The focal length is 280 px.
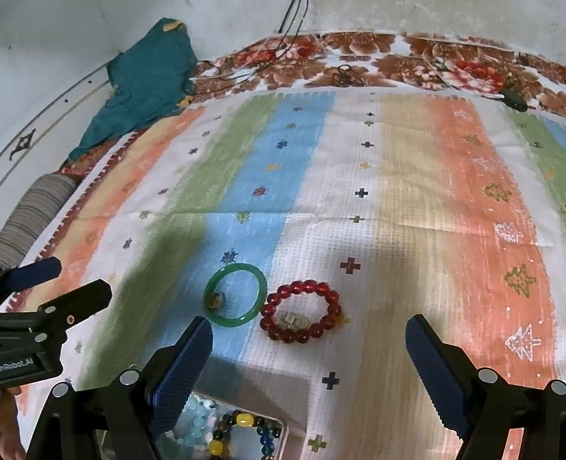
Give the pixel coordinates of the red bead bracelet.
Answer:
(301, 312)

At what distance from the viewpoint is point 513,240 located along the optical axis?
0.784 ft

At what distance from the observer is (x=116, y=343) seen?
0.273 metres

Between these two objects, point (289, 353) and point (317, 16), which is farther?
point (317, 16)

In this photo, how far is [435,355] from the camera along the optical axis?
7.6 centimetres

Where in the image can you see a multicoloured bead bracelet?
[242, 455]

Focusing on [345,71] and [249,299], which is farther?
[345,71]

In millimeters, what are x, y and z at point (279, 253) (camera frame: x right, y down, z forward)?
(-4, 25, 307)

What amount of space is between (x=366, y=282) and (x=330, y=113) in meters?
0.370

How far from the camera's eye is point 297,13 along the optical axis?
71.4cm

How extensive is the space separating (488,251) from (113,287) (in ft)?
1.571

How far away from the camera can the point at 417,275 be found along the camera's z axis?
0.247m

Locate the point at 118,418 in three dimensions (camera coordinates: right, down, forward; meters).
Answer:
(-0.046, 0.048, 0.052)

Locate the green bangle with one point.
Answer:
(235, 295)

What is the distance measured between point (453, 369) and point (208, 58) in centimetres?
116.5

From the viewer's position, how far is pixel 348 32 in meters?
0.701

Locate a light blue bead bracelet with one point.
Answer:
(195,428)

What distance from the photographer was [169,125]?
2.179ft

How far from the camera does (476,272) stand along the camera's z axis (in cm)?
23.1

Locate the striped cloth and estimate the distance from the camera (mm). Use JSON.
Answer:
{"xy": [405, 189], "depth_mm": 327}

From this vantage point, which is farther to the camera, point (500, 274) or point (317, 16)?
point (317, 16)

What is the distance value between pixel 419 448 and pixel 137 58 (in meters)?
1.323
